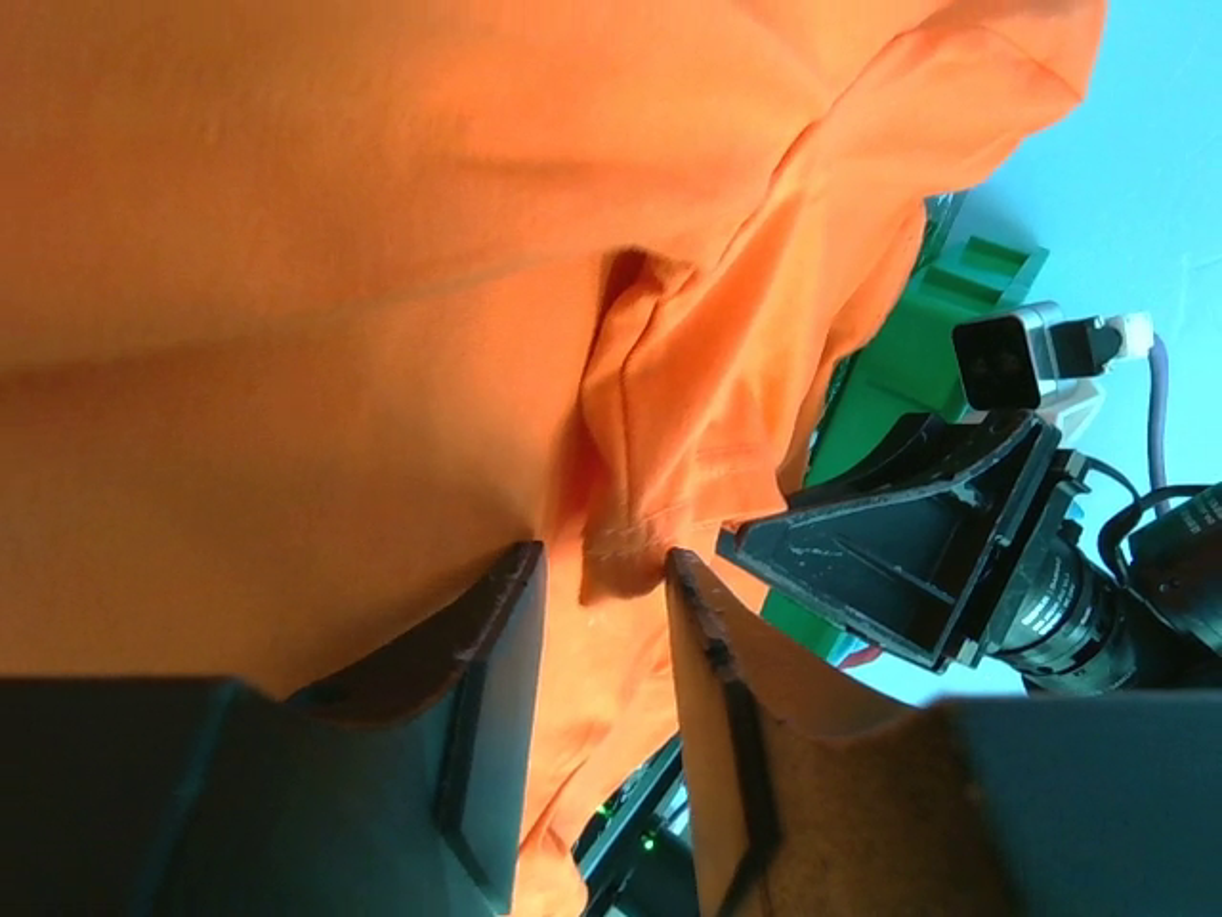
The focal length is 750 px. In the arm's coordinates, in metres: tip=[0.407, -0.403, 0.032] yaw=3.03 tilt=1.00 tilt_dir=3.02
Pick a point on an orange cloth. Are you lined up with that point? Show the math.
Orange cloth: pixel (388, 287)
Where the gripper would land, going straight down: (589, 553)
Offset right in the image: about -0.030 m
Offset up in the image: about 0.083 m
Image right, in the arm's axes = (cos(yaw), sin(yaw)) = (cos(3.03), sin(3.03)) = (-0.994, 0.111)
Image up, in the arm's axes = (-sin(yaw), cos(yaw)) = (-0.111, -0.994)
Move = offset right * image right + offset up * image up = -0.030 * (-0.994, 0.111) + 0.083 * (-0.111, -0.994) = (0.021, -0.086) m
Target = tip + move = (0.407, -0.403) + (0.021, -0.086) = (0.428, -0.489) m
Length of the move = sqrt(0.021^2 + (-0.086)^2) = 0.089 m
Lined up (within 0.02 m)? 0.089 >= 0.02, so no
